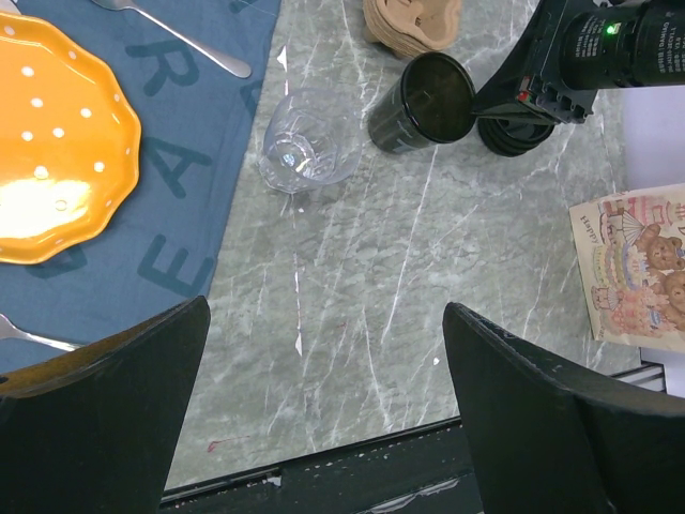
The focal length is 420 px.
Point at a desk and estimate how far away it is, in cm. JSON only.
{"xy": [353, 321], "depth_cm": 46.5}
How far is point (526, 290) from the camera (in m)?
0.583
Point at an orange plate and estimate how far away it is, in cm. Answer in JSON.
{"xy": [54, 161], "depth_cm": 34.0}
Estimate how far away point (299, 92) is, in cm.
44.9
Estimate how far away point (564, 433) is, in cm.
6.9
